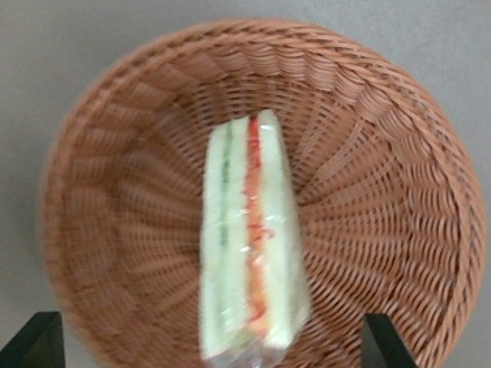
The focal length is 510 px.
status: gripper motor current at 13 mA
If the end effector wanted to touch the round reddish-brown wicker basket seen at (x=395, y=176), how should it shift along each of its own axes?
4.3 inches right, 0.3 inches up and 7.4 inches forward
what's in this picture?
a wrapped sandwich with green and red filling sits in a round woven basket on a grey surface, with dark gripper tips at the bottom corners.
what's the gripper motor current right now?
13 mA
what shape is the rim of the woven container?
it's round.
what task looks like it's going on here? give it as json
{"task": "picking up a wrapped sandwich from a basket or placing it there"}
